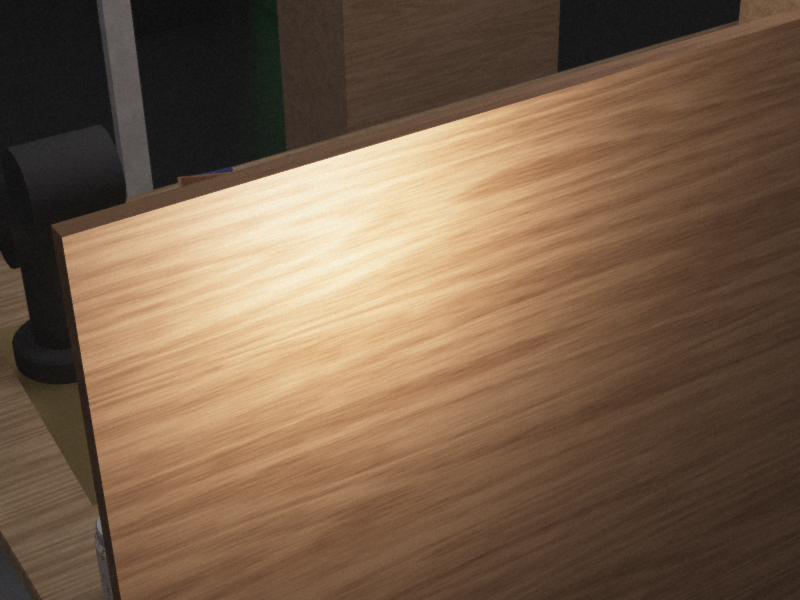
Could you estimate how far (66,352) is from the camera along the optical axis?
71.37 inches

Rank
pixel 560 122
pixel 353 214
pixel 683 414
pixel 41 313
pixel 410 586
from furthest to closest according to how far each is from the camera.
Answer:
pixel 41 313 > pixel 683 414 > pixel 410 586 > pixel 560 122 > pixel 353 214

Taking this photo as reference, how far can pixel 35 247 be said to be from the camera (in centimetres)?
171.9

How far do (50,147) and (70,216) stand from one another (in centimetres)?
7.6

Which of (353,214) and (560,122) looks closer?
(353,214)

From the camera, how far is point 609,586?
1486mm

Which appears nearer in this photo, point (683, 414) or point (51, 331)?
point (683, 414)

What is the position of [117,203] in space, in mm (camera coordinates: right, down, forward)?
(-308, -105, 1631)

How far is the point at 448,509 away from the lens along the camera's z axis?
1.301 metres

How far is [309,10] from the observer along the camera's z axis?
3.100 m

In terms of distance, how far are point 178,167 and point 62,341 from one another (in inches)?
85.94

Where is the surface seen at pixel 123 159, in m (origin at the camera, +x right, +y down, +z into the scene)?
(-0.591, -0.300, 3.197)

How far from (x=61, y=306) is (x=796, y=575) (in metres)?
0.907

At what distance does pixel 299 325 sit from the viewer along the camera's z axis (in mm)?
1114

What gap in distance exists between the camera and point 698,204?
129.6 centimetres

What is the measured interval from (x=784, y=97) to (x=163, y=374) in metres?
0.596

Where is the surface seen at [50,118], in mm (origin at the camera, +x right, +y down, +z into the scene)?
(-987, -512, 4221)

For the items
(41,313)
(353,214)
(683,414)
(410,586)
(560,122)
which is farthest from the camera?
(41,313)

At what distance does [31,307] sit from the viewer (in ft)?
5.895

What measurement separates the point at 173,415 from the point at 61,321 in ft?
2.465

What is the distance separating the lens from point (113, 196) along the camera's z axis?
1.620 m

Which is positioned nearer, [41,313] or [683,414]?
[683,414]

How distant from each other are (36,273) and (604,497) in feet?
2.441
